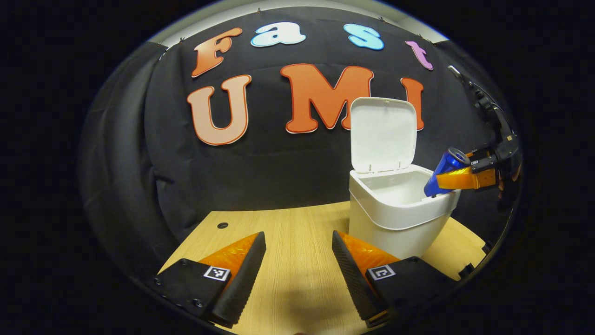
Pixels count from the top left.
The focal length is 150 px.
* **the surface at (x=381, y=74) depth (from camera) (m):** 0.427
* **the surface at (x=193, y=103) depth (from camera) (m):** 0.475
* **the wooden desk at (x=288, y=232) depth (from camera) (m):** 0.503
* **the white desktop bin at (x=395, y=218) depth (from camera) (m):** 0.174
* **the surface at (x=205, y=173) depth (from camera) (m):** 0.595
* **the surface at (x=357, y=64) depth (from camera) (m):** 0.420
